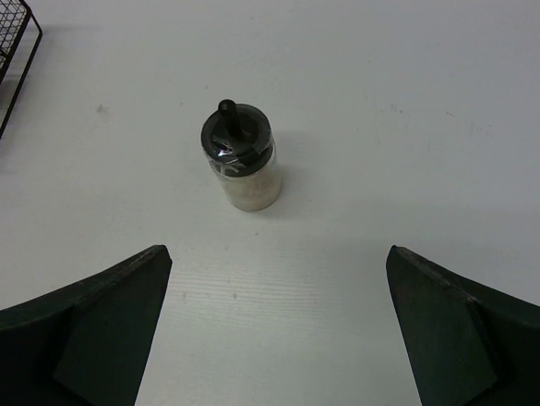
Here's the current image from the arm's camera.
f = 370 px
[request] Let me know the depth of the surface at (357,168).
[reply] 16 in
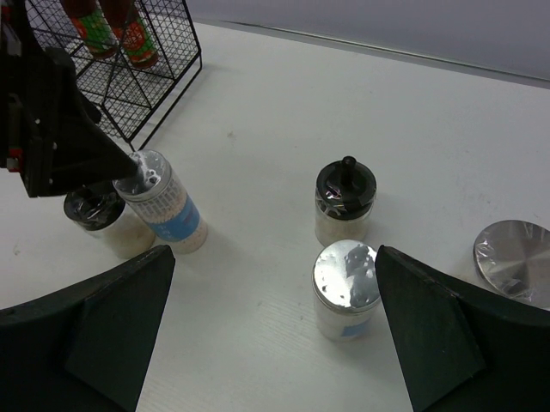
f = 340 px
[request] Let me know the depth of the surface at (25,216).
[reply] 20 in
